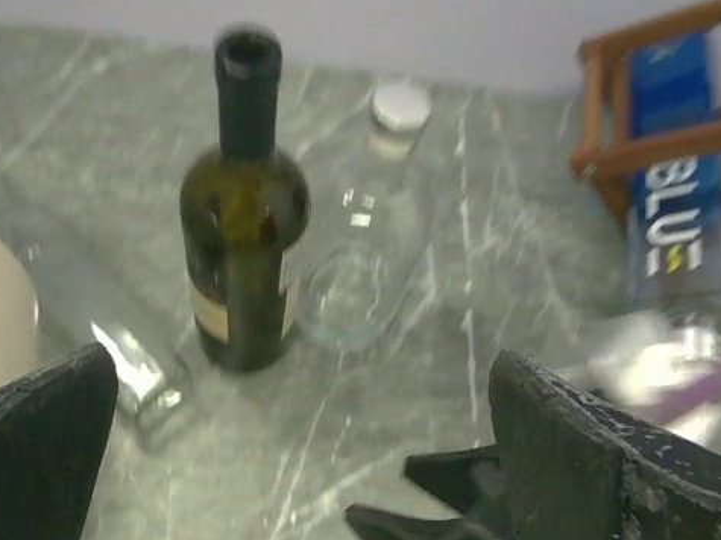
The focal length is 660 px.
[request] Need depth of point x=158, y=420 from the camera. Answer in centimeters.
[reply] 48.0 cm.
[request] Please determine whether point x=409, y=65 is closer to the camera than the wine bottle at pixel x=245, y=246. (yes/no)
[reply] No.
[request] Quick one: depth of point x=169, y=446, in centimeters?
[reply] 47.2 cm.
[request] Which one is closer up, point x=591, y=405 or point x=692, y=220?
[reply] Point x=591, y=405.
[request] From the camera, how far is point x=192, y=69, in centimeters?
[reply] 66.0 cm.
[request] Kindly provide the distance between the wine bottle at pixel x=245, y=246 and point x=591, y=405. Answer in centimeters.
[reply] 26.8 cm.
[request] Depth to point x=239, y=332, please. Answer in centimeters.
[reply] 43.5 cm.
